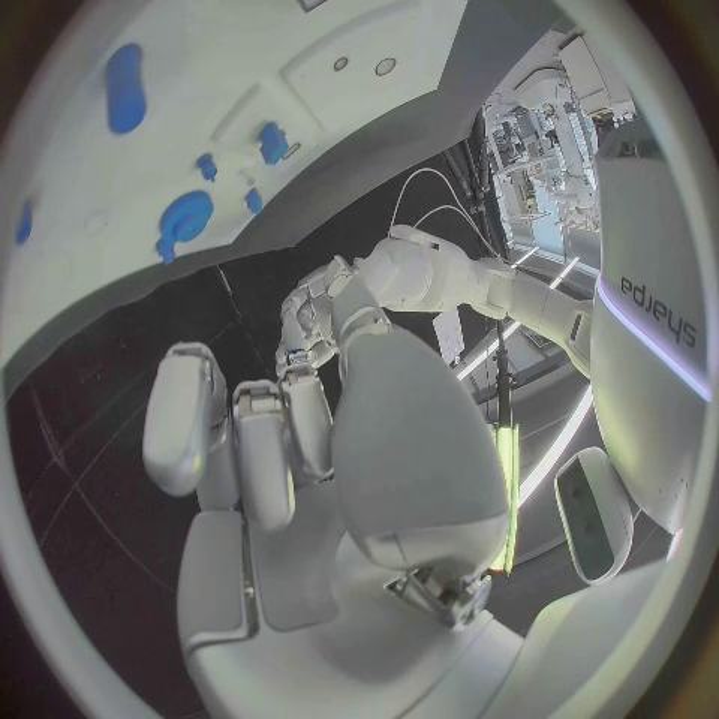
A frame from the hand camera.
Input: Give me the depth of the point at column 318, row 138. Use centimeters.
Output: It's about 18.7 centimeters away.
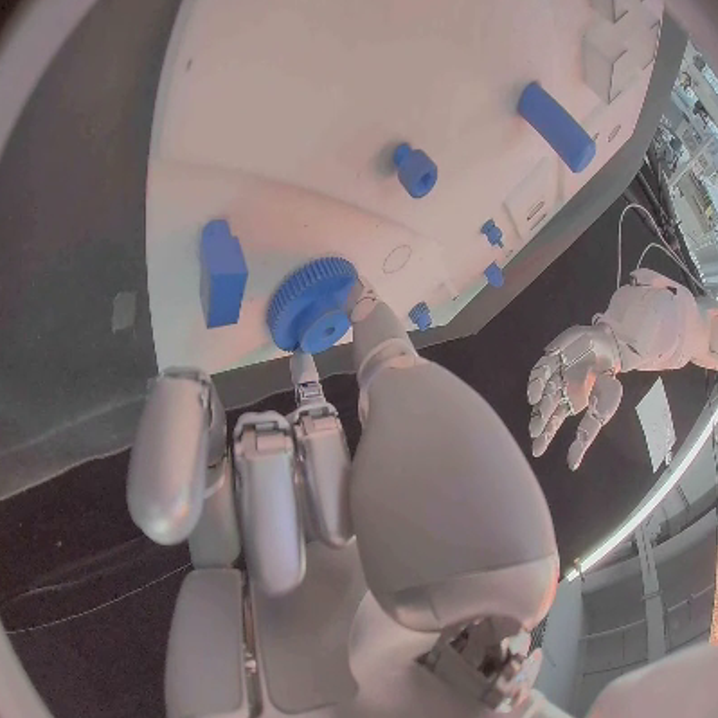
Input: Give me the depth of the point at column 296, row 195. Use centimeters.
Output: It's about 8.8 centimeters away.
